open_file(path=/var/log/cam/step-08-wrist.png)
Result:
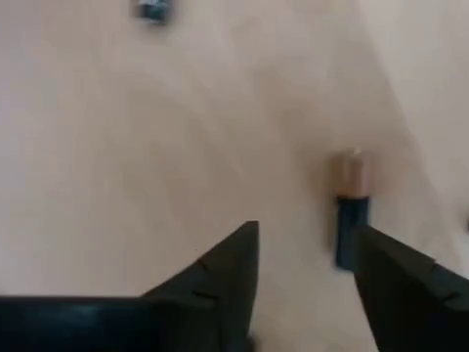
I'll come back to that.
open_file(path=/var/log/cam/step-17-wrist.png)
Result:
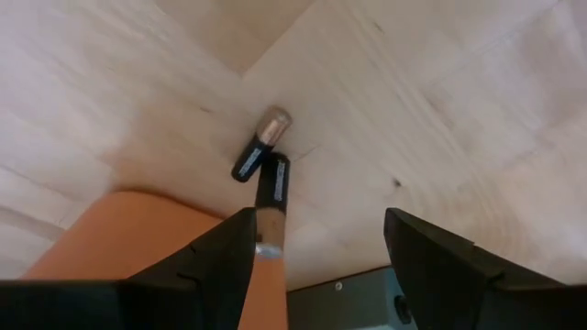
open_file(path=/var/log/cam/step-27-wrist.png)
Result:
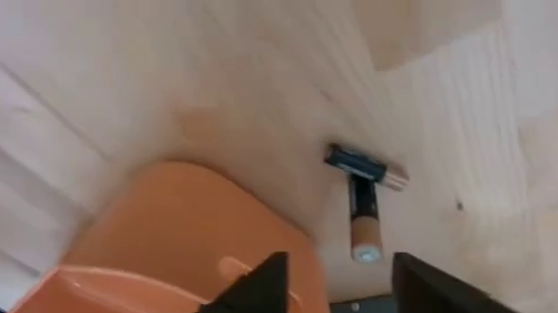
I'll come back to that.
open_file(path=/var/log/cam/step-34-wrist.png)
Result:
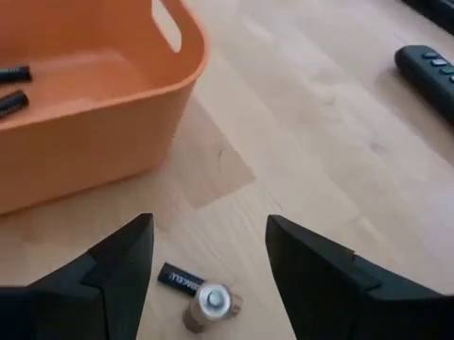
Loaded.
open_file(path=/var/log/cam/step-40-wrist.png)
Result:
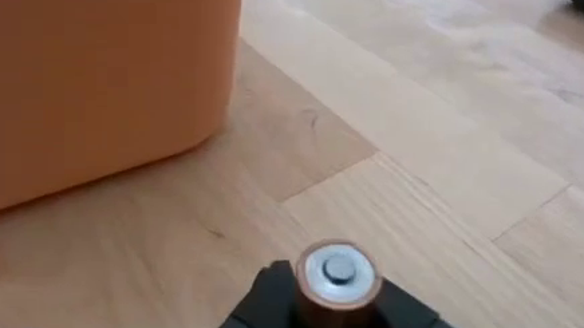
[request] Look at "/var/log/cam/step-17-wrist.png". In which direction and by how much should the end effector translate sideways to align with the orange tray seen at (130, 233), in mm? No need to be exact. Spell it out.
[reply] Ninety-three millimetres left.
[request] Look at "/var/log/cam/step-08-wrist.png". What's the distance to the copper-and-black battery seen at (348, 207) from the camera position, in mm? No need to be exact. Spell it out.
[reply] One hundred twenty-five millimetres.
